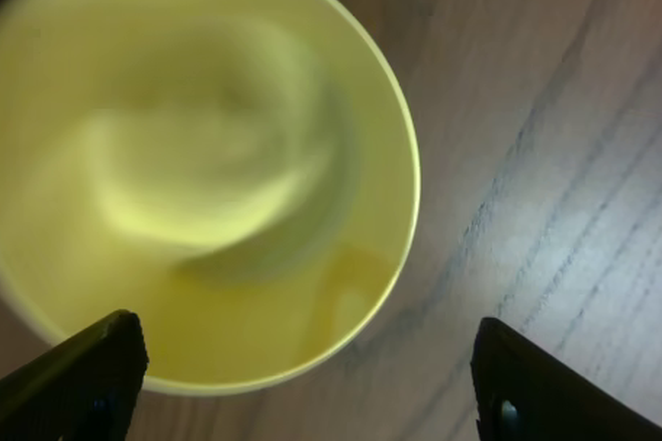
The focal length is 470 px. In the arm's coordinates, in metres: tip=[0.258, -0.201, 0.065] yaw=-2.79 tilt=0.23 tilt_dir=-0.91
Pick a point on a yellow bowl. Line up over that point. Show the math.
Yellow bowl: at (253, 293)
Where the gripper would land: (317, 236)
Offset right in the image ≈ -0.021 m
Offset up in the image ≈ -0.018 m
Image right, in the arm's axes = (cos(yaw), sin(yaw)) = (cos(-2.79), sin(-2.79)) = (-0.939, -0.344)
Image up, in the arm's axes = (-sin(yaw), cos(yaw)) = (0.344, -0.939)
Move = offset right × image right + offset up × image up = -0.021 × (-0.939, -0.344) + (-0.018) × (0.344, -0.939) = (0.014, 0.024) m
New position = tip + move = (0.258, -0.201) + (0.014, 0.024) = (0.272, -0.177) m
Distance to move = √(0.014² + 0.024²) = 0.028 m
Lined up before moving (within 0.02 m)? 0.028 ≥ 0.02, so no
